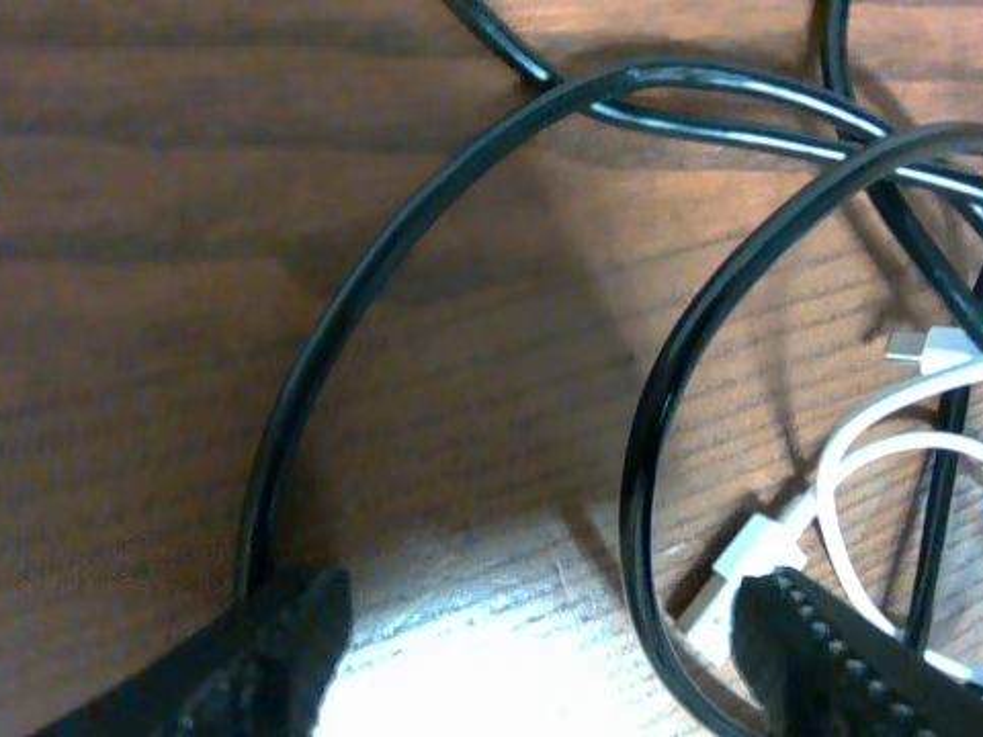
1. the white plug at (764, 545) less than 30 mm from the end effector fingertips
No
